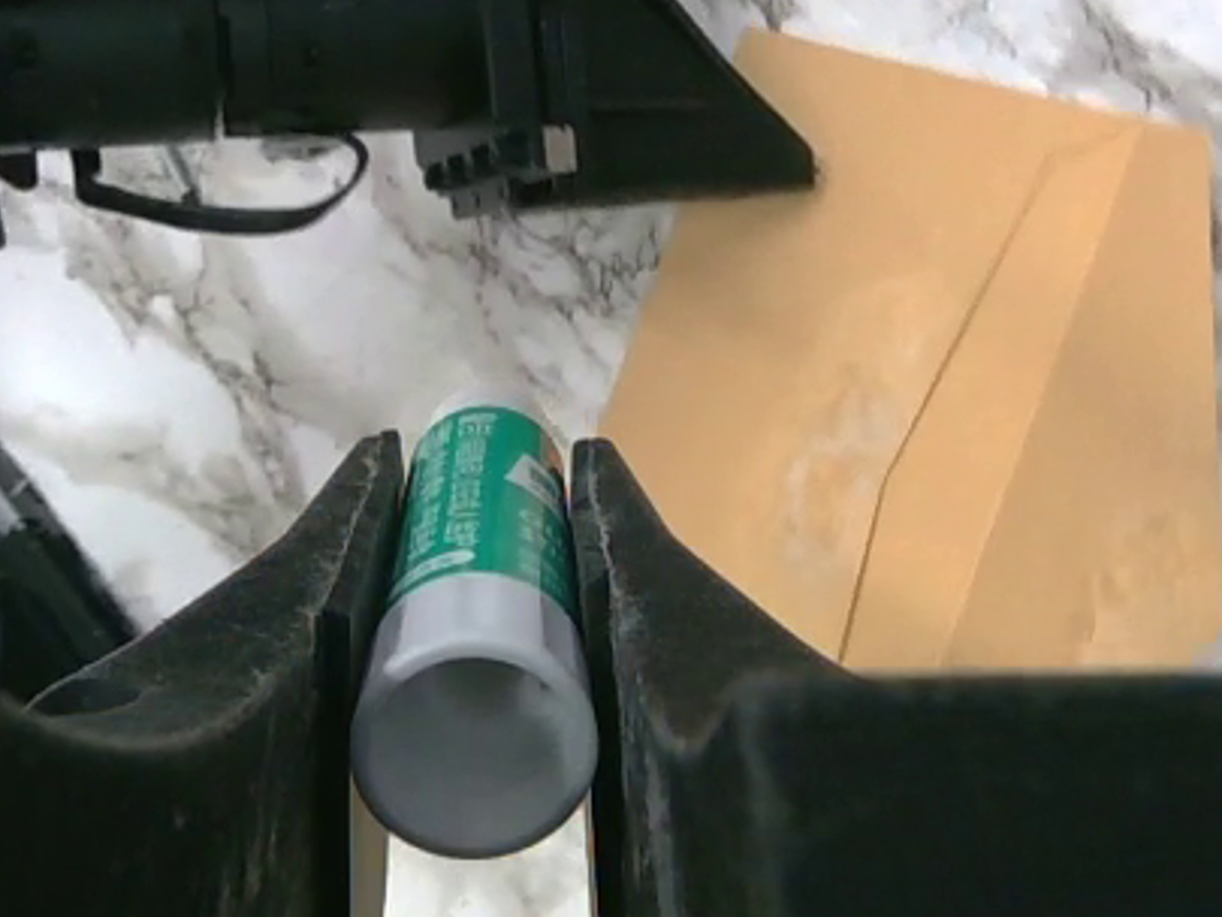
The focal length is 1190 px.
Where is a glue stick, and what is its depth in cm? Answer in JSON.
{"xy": [472, 619], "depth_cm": 9.7}
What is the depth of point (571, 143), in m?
0.27
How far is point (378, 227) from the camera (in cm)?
39.5
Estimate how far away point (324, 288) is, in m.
0.40
